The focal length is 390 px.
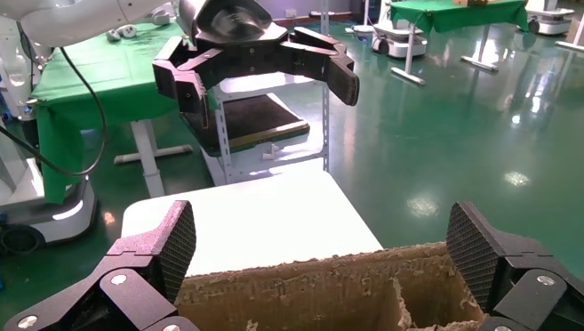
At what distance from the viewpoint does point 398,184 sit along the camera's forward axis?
2503mm

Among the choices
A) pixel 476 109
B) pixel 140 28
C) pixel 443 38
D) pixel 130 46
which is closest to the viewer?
pixel 130 46

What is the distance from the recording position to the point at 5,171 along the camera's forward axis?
5.814 ft

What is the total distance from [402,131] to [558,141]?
1166mm

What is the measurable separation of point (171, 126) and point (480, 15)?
120.51 inches

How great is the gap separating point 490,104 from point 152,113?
319.8 cm

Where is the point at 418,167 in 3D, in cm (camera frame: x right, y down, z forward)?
(87.4, 1.8, 268.0)

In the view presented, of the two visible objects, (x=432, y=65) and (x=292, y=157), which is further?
(x=432, y=65)

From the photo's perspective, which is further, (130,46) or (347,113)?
(347,113)

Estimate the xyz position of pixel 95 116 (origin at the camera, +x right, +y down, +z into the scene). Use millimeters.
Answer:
(-680, -169, 1352)

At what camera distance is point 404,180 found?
2.554m

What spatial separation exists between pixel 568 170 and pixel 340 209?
7.624 feet

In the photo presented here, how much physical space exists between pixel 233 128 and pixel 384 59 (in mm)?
3367

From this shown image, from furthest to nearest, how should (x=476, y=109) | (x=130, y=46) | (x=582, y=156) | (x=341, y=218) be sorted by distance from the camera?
1. (x=476, y=109)
2. (x=582, y=156)
3. (x=130, y=46)
4. (x=341, y=218)

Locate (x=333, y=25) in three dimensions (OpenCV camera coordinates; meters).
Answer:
(0.705, -2.359, 6.680)

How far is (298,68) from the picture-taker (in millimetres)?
326

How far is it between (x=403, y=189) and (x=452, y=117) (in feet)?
4.193

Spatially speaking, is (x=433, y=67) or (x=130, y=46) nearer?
(x=130, y=46)

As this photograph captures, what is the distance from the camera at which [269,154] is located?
6.177 ft

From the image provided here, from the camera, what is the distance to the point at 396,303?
0.445 metres

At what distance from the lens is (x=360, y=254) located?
0.483 m

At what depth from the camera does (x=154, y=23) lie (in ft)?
7.347

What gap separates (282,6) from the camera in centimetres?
645.2
